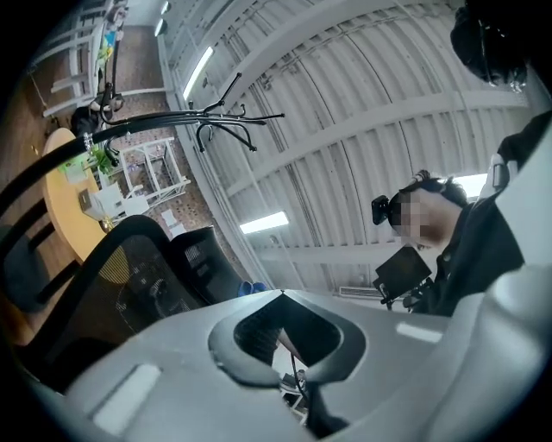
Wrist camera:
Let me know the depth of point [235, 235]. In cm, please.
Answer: About 297.2 centimetres.
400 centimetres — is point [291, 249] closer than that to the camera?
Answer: yep
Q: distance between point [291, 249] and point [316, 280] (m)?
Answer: ~0.942 metres
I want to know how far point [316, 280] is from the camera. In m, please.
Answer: Estimated at 2.776 metres.
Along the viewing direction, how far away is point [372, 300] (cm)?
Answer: 193.9 centimetres or so.
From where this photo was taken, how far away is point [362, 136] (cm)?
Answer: Roughly 121.6 centimetres.
